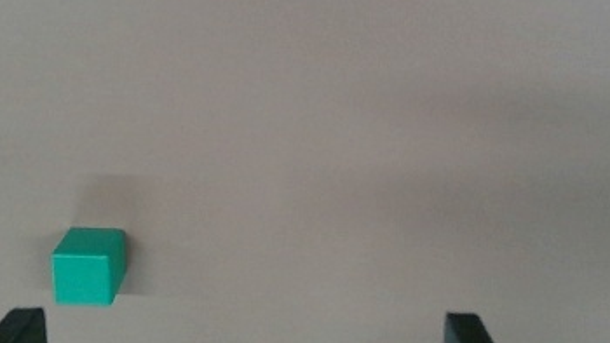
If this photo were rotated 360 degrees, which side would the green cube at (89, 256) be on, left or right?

left

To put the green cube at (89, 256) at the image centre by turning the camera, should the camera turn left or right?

left

